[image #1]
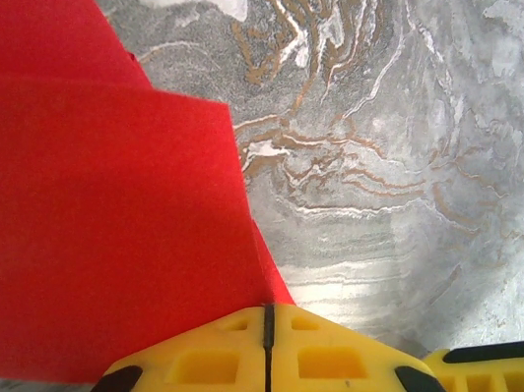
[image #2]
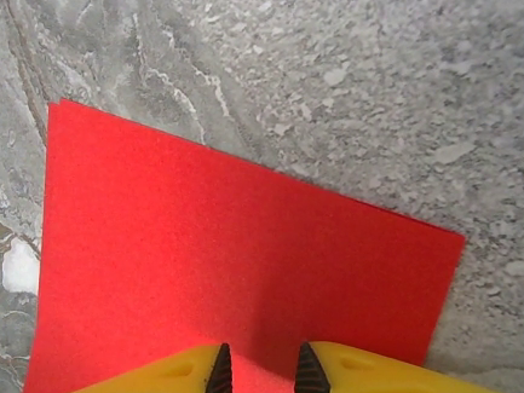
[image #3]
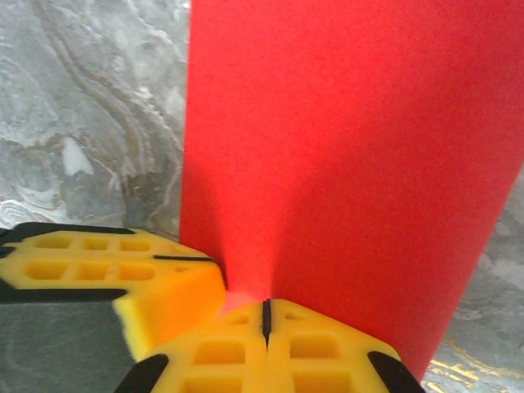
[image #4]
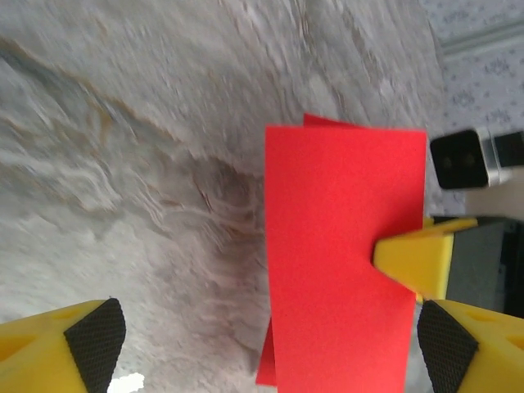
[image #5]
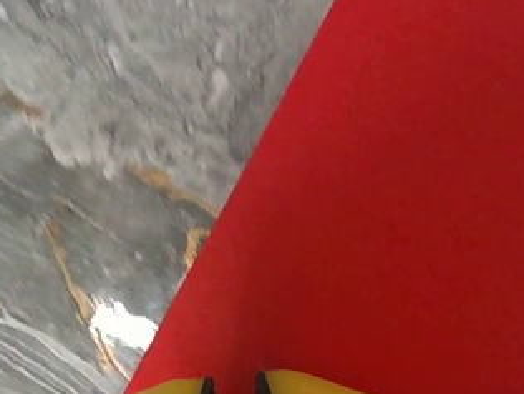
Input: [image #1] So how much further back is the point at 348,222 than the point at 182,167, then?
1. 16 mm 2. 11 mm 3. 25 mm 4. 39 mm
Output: 4
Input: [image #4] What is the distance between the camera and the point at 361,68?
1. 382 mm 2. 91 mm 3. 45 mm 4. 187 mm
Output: 1
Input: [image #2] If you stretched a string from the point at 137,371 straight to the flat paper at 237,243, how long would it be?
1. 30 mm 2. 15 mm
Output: 1
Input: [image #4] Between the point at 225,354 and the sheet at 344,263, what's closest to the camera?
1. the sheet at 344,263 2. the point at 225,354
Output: 1
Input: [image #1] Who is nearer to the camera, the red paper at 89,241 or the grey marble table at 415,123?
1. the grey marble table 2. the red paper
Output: 2
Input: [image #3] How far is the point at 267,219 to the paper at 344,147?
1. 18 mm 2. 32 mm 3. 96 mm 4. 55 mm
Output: 2
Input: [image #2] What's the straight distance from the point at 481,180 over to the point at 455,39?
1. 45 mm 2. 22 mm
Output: 2
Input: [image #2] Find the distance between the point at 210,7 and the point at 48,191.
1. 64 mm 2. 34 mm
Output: 1
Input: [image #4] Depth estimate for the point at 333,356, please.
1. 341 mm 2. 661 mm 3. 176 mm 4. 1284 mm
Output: 3
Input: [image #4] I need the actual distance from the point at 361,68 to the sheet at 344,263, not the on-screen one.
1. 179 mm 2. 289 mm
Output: 2
